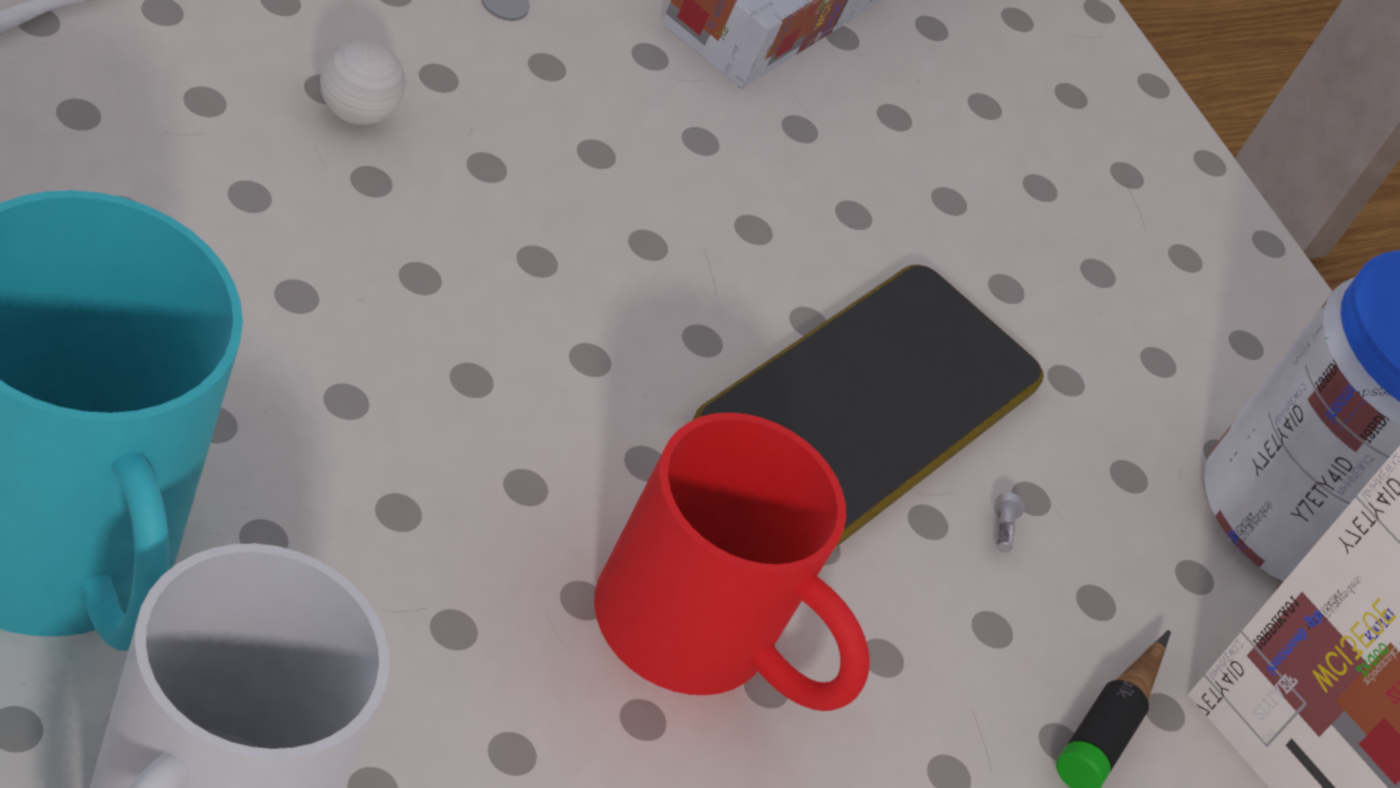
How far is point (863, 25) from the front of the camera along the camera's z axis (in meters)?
1.15

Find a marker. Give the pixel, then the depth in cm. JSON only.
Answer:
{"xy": [1111, 722], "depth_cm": 90.7}

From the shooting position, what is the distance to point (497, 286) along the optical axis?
97.1 centimetres

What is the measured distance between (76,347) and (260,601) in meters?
0.14

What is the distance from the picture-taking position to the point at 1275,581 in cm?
100.7

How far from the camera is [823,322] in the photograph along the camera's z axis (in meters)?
1.01

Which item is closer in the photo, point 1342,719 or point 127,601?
point 127,601

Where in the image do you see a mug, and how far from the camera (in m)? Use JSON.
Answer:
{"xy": [715, 596], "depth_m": 0.834}

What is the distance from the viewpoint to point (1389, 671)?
874 millimetres

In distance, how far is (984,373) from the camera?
40.02 inches

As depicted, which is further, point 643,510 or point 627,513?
point 627,513

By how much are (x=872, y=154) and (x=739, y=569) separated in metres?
0.32

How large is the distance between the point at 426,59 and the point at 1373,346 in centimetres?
39.8

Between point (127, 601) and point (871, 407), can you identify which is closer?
point (127, 601)

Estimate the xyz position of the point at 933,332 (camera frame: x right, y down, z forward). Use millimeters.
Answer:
(95, -25, 1022)

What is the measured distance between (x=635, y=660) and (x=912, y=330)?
0.22 meters

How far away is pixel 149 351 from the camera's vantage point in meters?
0.83

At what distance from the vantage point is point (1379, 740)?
0.89m

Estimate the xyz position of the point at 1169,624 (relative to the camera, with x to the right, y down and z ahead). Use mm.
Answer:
(182, 89, 973)
